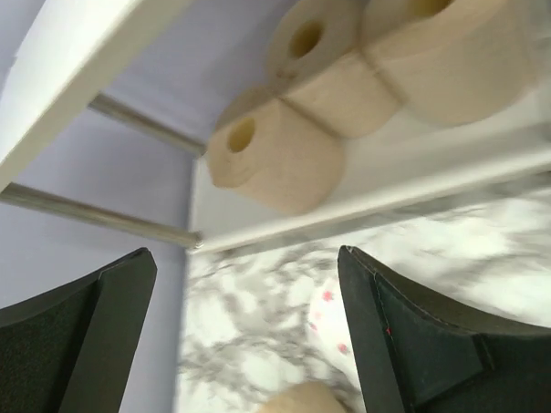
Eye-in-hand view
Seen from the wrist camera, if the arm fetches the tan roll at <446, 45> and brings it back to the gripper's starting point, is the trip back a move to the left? Yes.
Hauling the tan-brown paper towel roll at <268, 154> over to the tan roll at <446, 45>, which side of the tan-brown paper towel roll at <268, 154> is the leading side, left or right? Right.
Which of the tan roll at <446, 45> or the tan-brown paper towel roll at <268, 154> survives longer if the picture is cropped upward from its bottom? The tan roll.
